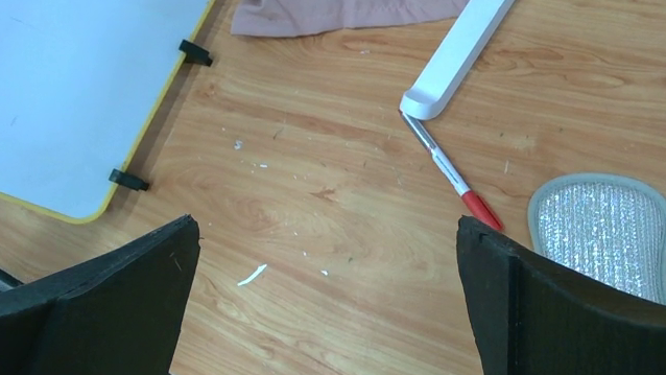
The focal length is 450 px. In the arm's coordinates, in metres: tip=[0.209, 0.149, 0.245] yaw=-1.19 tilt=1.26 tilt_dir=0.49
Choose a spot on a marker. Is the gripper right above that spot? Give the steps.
Marker: at (476, 205)
Going straight down, the gripper lands at: (433, 296)
Offset right in the image ≈ 0.041 m
Offset up in the image ≈ 0.067 m
Image right, in the arm's axes = (cos(yaw), sin(yaw)) = (cos(-1.19), sin(-1.19)) = (0.372, -0.928)
Image up, in the arm's axes = (-sin(yaw), cos(yaw)) = (0.928, 0.372)
Move = offset right · image right + offset up · image up = 0.041 · (0.372, -0.928) + 0.067 · (0.928, 0.372) = (0.077, -0.013) m
New position = tip + move = (0.209, 0.149) + (0.077, -0.013) = (0.286, 0.136) m
Distance to move = √(0.077² + (-0.013)²) = 0.078 m
Lined up (within 0.02 m)? 0.078 ≥ 0.02, so no
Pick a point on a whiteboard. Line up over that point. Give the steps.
Whiteboard: at (54, 6)
Going straight down, the gripper lands at: (433, 296)
Offset right in the image ≈ -0.327 m
Offset up in the image ≈ 0.269 m
Image right, in the arm's axes = (cos(yaw), sin(yaw)) = (cos(-1.19), sin(-1.19)) = (0.372, -0.928)
Image up, in the arm's axes = (-sin(yaw), cos(yaw)) = (0.928, 0.372)
Move = offset right · image right + offset up · image up = -0.327 · (0.372, -0.928) + 0.269 · (0.928, 0.372) = (0.128, 0.404) m
New position = tip + move = (0.209, 0.149) + (0.128, 0.404) = (0.337, 0.553) m
Distance to move = √(0.128² + 0.404²) = 0.424 m
Already lined up (within 0.02 m)? 0.424 ≥ 0.02, so no
